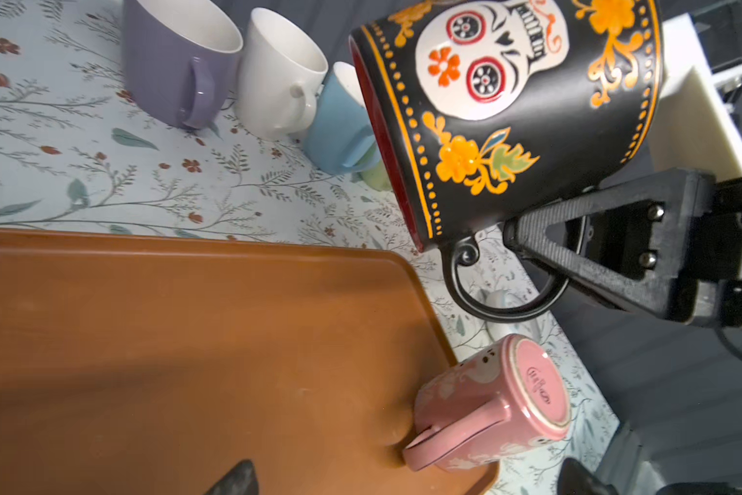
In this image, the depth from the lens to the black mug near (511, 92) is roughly 4.9 in.
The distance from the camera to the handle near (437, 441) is 9.8 in.
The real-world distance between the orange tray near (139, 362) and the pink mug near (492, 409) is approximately 9.5 in.
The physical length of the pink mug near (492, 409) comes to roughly 5.4 in.
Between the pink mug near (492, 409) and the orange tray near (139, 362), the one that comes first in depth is the orange tray.
